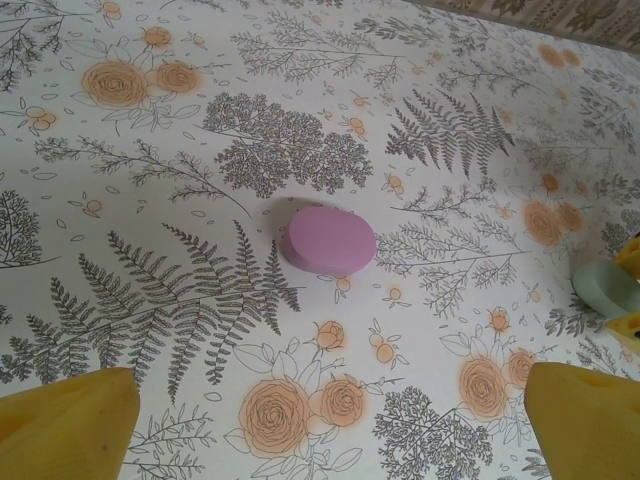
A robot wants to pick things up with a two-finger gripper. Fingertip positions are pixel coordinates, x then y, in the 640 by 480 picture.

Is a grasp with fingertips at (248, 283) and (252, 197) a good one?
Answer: No

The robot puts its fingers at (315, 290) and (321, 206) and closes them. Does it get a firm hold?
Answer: Yes

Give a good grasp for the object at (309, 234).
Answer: [[308, 290], [318, 204]]

